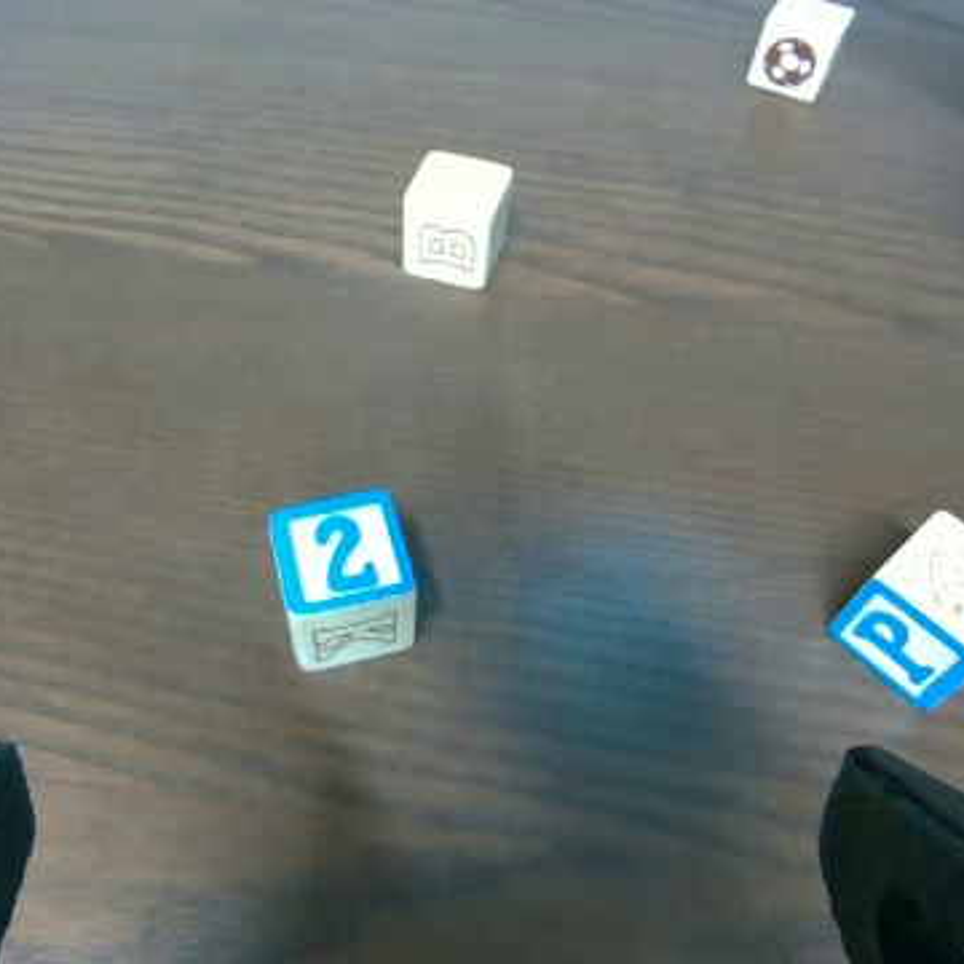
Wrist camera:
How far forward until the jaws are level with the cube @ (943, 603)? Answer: 9.6cm
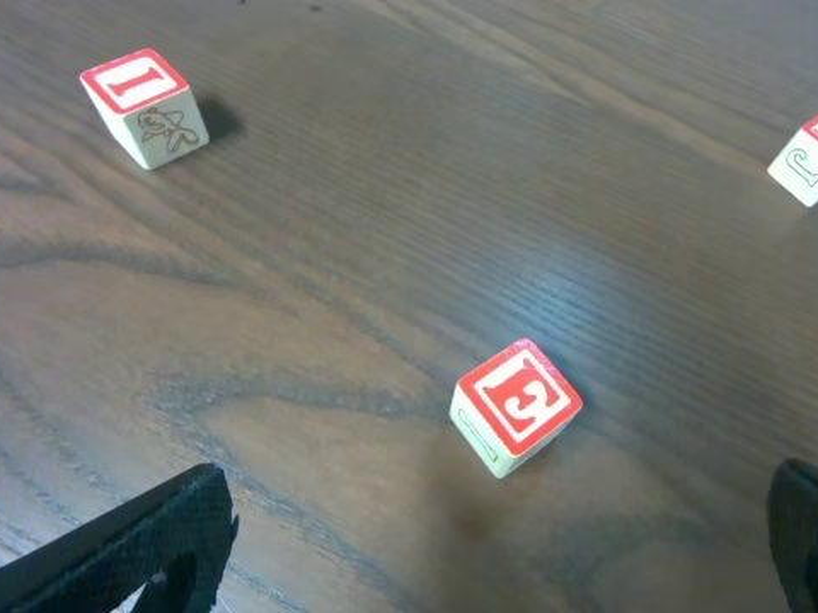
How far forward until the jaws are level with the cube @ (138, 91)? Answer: 15.5cm
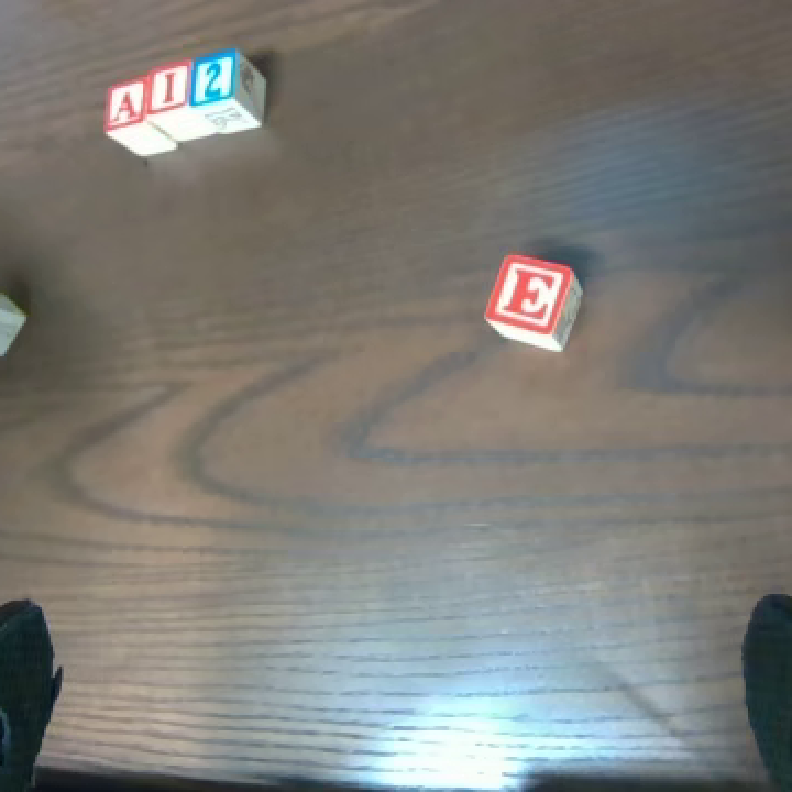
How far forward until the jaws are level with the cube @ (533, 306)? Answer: 21.0cm
